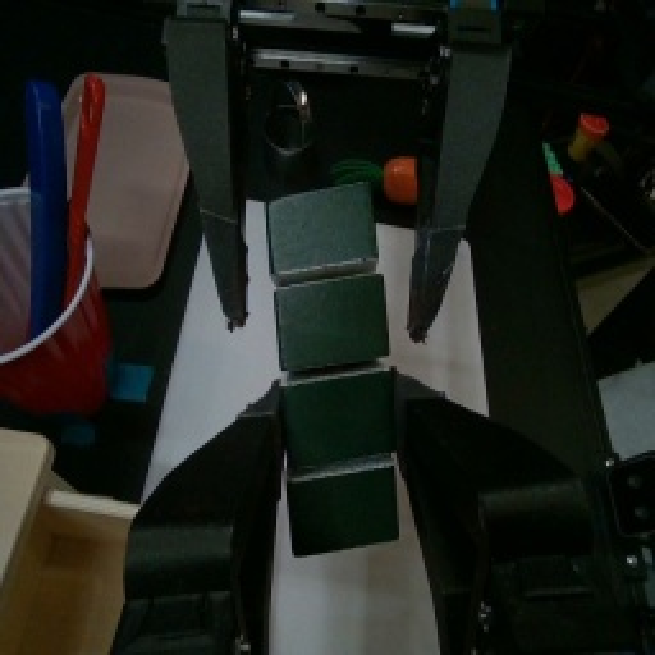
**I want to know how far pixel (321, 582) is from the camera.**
roughly 27 cm

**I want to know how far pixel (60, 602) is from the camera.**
roughly 24 cm

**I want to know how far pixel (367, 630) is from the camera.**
roughly 27 cm

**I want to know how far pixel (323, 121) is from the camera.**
roughly 45 cm

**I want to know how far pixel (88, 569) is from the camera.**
roughly 25 cm

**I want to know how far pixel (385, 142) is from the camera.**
roughly 45 cm

